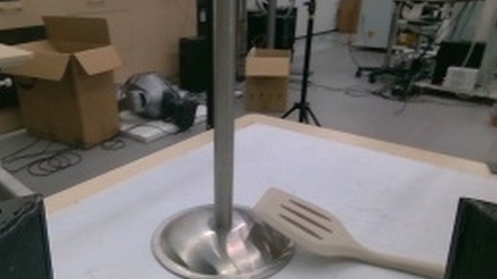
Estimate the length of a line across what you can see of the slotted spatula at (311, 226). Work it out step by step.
Real size ≈ 17.1 cm
Edge pixels: (257, 201), (406, 272)
Size in the image = sqrt((406 - 257)^2 + (272 - 201)^2) = 165 px
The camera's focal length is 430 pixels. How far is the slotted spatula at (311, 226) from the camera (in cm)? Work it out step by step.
Depth = focal length * real size / size in the image = 430 * 17.1 / 165 = 44.6 cm
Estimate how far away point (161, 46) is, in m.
3.223
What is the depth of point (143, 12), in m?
3.002
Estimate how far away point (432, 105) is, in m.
3.375
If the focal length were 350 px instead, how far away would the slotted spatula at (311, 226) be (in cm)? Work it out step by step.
Depth = focal length * real size / size in the image = 350 * 17.1 / 165 = 36.3 cm
